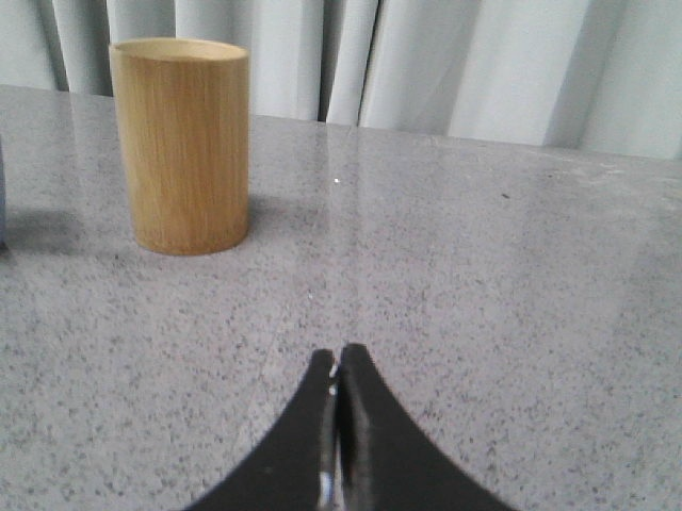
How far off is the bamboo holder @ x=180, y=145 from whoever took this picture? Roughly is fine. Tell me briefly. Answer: From the lens, the bamboo holder @ x=180, y=145 is about 31 centimeters away.
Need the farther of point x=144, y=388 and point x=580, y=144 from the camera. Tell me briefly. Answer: Out of point x=144, y=388 and point x=580, y=144, the one further from the camera is point x=580, y=144.
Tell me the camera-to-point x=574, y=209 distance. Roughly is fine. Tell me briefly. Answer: Along the camera's viewing axis, point x=574, y=209 is 49 centimeters out.
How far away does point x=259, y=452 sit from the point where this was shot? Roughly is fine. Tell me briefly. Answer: The distance from the camera to point x=259, y=452 is 7 centimeters.
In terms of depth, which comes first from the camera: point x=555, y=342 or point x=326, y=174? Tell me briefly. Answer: Comparing point x=555, y=342 with point x=326, y=174, the nearer to the camera is point x=555, y=342.
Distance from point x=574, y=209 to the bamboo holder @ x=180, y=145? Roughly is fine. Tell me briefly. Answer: The actual distance between the bamboo holder @ x=180, y=145 and point x=574, y=209 is close to 36 centimeters.
